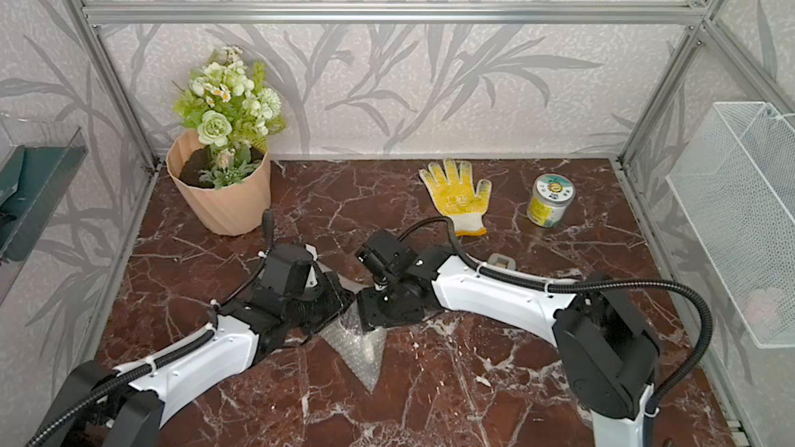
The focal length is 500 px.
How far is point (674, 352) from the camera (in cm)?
91.9
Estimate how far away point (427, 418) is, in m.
0.846
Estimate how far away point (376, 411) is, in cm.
85.4
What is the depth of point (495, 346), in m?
0.929
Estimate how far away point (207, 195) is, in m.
0.938
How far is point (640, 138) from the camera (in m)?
1.191
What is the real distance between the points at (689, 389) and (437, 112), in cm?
73.3
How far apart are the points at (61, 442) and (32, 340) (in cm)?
51.7
